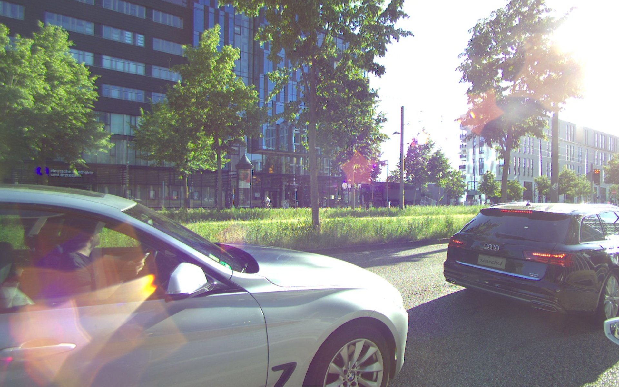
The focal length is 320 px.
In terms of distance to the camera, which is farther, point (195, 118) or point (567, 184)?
point (567, 184)

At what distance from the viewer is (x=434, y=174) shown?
92.0 ft

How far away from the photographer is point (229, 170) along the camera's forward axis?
4485 cm

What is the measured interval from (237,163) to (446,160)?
19.1 meters

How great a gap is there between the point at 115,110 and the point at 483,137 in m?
39.6

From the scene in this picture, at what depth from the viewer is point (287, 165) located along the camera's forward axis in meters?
55.0

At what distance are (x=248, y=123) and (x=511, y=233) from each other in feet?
55.9

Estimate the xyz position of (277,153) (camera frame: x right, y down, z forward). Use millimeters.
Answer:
(-5604, -6679, 52330)

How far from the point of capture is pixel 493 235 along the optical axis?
13.5 feet

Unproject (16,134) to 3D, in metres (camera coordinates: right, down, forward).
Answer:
(-19.68, -3.92, 21.16)

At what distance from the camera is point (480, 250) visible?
4.29 m

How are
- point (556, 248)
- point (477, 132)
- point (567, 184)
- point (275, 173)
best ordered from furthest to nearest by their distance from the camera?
point (567, 184) > point (275, 173) > point (477, 132) > point (556, 248)

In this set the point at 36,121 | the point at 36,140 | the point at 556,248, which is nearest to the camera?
the point at 556,248

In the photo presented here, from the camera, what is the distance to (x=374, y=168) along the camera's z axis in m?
38.5

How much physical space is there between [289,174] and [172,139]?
32346mm

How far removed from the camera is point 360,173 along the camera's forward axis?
130 feet

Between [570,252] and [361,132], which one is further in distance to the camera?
[361,132]

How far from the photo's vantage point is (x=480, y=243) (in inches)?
165

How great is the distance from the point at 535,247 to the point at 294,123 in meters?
6.30

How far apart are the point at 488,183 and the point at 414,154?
18.7 m

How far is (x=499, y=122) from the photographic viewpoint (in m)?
12.7

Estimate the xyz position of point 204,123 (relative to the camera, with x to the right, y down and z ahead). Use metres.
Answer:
(-6.07, -3.93, 17.92)

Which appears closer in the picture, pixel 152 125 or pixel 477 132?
pixel 477 132
